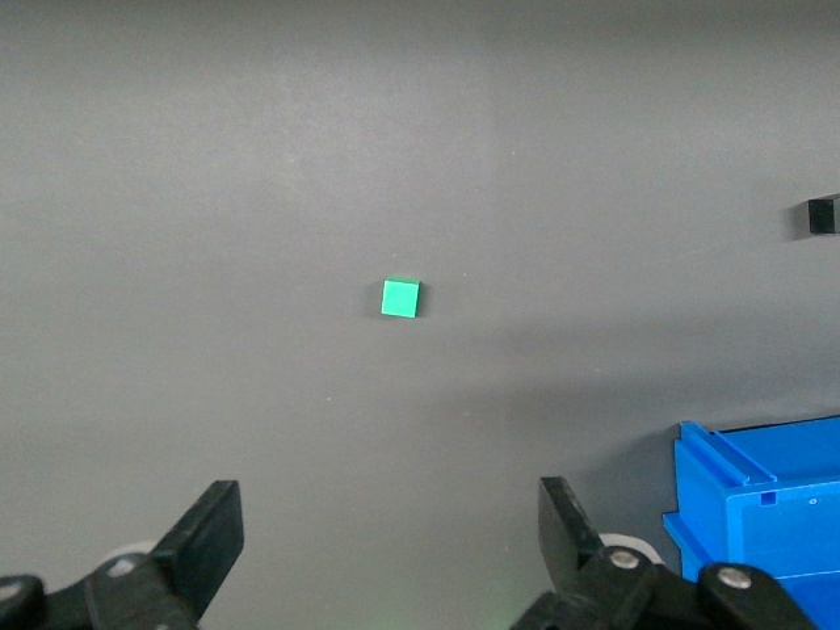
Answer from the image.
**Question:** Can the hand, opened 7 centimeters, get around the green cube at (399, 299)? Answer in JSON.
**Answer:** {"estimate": true}

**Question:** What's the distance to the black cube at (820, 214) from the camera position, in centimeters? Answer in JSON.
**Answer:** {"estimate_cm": 52.7}

